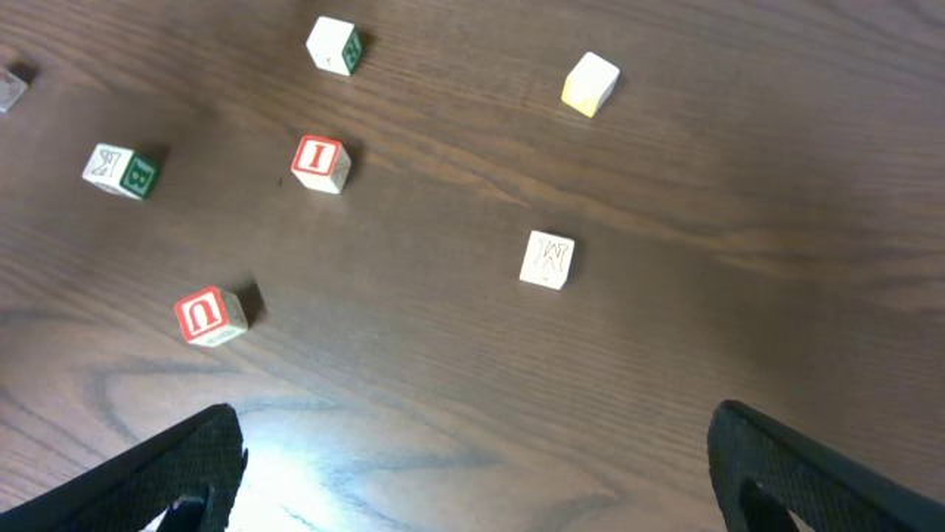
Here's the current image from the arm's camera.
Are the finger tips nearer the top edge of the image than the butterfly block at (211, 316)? No.
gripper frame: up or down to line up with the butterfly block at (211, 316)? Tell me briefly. Move down.
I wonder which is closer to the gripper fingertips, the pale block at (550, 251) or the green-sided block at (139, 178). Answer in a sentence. Out of the pale block at (550, 251) and the green-sided block at (139, 178), the TCP is closer to the pale block.
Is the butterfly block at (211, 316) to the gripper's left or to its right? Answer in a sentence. Compared with the jaws, the butterfly block at (211, 316) is off to the left.
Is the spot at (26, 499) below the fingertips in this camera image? Yes.
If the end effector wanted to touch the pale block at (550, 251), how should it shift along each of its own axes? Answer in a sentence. The gripper should go 5.4cm to the right, 5.7cm down and 22.8cm forward.
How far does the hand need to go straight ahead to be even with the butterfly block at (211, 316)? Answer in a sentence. Along the tool axis, the butterfly block at (211, 316) sits beyond the tool tip by 20.3cm.
